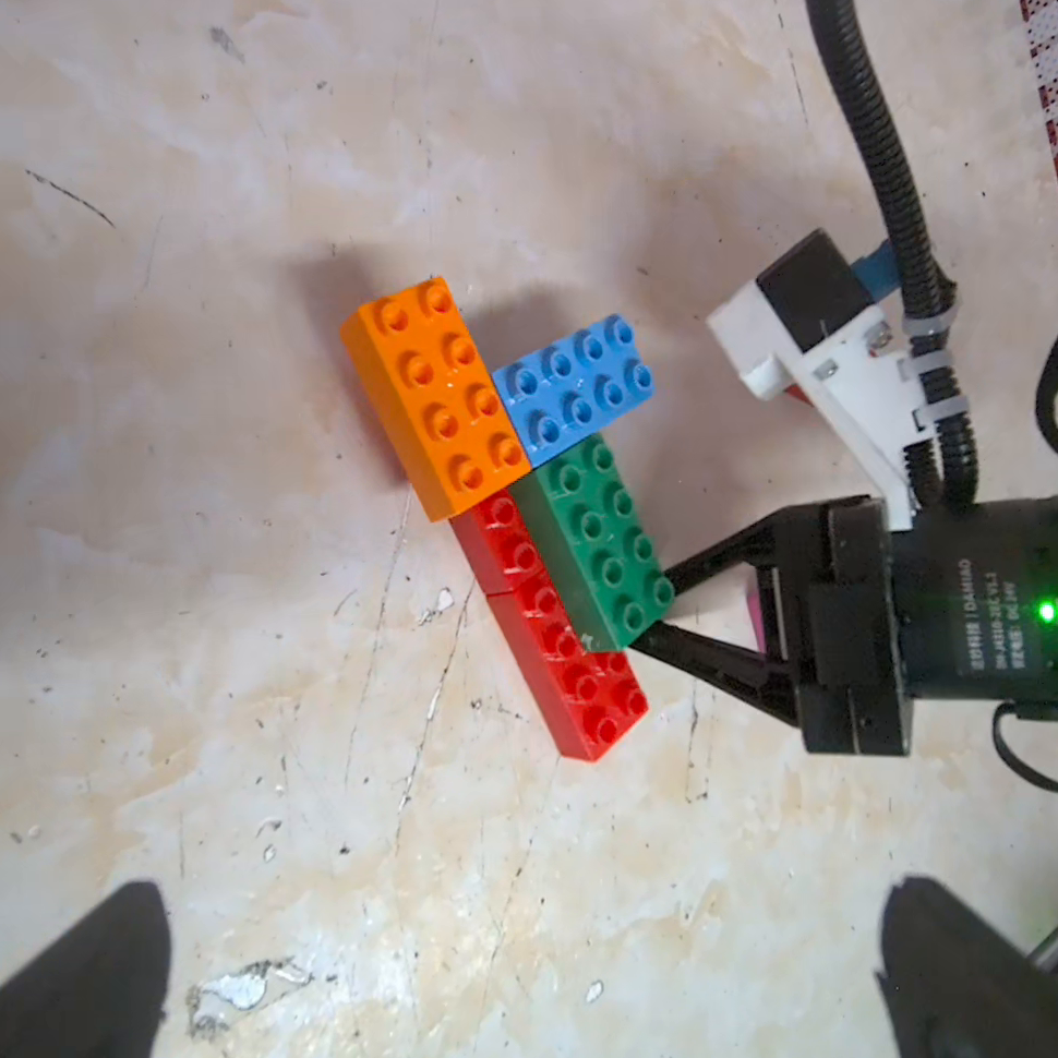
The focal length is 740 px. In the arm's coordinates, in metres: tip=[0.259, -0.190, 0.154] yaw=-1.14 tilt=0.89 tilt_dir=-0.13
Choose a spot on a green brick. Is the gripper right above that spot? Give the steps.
Green brick: at (574, 502)
Going straight down, the gripper lands at: (250, 802)
Offset right in the picture ≈ 0.084 m
Offset up in the picture ≈ 0.086 m
Picture right, in the arm's axes = (cos(yaw), sin(yaw)) = (cos(-1.14), sin(-1.14)) = (0.418, -0.909)
Picture up, in the arm's axes = (-sin(yaw), cos(yaw)) = (0.909, 0.418)
Move = offset right * picture right + offset up * picture up = 0.084 * (0.418, -0.909) + 0.086 * (0.909, 0.418) = (0.113, -0.040) m
Target = tip + move = (0.259, -0.190) + (0.113, -0.040) = (0.372, -0.230) m
Length of the move = sqrt(0.113^2 + (-0.040)^2) = 0.120 m
Lined up (within 0.02 m)? 0.120 >= 0.02, so no
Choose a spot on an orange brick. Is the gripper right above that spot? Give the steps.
Orange brick: at (407, 334)
Going straight down, the gripper lands at: (250, 802)
Offset right in the picture ≈ 0.023 m
Offset up in the picture ≈ 0.124 m
Picture right, in the arm's axes = (cos(yaw), sin(yaw)) = (cos(-1.14), sin(-1.14)) = (0.418, -0.909)
Picture up, in the arm's axes = (-sin(yaw), cos(yaw)) = (0.909, 0.418)
Move = offset right * picture right + offset up * picture up = 0.023 * (0.418, -0.909) + 0.124 * (0.909, 0.418) = (0.122, 0.031) m
Target = tip + move = (0.259, -0.190) + (0.122, 0.031) = (0.381, -0.159) m
Length of the move = sqrt(0.122^2 + 0.031^2) = 0.126 m
Lined up (within 0.02 m)? 0.126 >= 0.02, so no
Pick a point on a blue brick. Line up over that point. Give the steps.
Blue brick: at (574, 384)
Going straight down, the gripper lands at: (250, 802)
Offset right in the picture ≈ 0.083 m
Offset up in the picture ≈ 0.124 m
Picture right, in the arm's axes = (cos(yaw), sin(yaw)) = (cos(-1.14), sin(-1.14)) = (0.418, -0.909)
Picture up, in the arm's axes = (-sin(yaw), cos(yaw)) = (0.909, 0.418)
Move = offset right * picture right + offset up * picture up = 0.083 * (0.418, -0.909) + 0.124 * (0.909, 0.418) = (0.147, -0.024) m
Target = tip + move = (0.259, -0.190) + (0.147, -0.024) = (0.406, -0.214) m
Length of the move = sqrt(0.147^2 + (-0.024)^2) = 0.149 m
Already lined up (within 0.02 m)? 0.149 >= 0.02, so no
